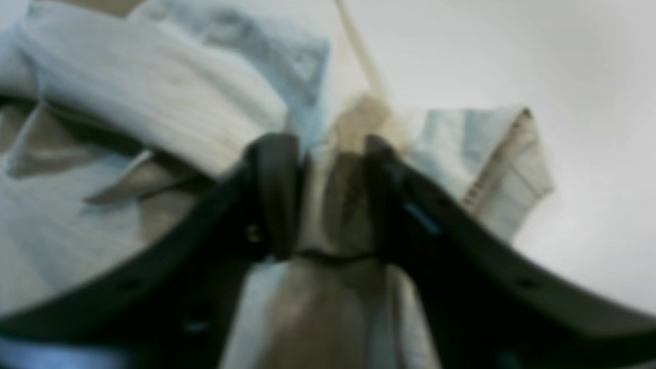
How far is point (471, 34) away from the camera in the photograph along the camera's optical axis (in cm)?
14.8

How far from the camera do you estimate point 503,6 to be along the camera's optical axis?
153 millimetres

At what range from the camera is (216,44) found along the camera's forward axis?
0.401ft

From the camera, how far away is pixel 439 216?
0.237 ft

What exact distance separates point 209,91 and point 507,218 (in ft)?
0.391

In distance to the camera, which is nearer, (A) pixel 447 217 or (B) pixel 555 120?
(A) pixel 447 217

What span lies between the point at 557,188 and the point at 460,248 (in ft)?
0.289

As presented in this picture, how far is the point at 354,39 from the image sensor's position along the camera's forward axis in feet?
0.497

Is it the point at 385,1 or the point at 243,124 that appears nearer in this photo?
the point at 243,124

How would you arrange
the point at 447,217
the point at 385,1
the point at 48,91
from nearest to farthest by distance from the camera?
the point at 447,217
the point at 48,91
the point at 385,1

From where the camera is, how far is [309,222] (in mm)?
98

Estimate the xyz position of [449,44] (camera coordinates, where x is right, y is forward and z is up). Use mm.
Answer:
(60, 147, 69)

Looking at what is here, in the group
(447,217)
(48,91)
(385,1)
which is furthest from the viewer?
(385,1)

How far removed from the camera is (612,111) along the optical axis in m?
0.130

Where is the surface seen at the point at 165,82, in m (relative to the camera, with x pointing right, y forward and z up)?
(-0.062, 0.115, 0.039)

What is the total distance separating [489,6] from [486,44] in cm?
2.5

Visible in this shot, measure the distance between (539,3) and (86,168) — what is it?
0.229 meters

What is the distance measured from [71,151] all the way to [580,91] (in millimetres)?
223

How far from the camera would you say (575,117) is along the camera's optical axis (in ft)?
0.428

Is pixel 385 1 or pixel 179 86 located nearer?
pixel 179 86

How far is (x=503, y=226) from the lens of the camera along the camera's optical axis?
0.339ft

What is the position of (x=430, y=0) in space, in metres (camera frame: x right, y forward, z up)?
(0.054, 0.157, 0.098)

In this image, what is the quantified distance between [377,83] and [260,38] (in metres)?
0.056
